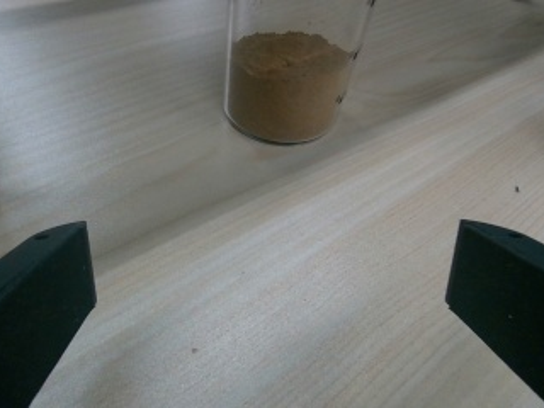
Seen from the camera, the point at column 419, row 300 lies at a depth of 0.159 m.
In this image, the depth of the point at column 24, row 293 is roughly 0.058 m.
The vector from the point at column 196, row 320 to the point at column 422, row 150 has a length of 0.164 m.
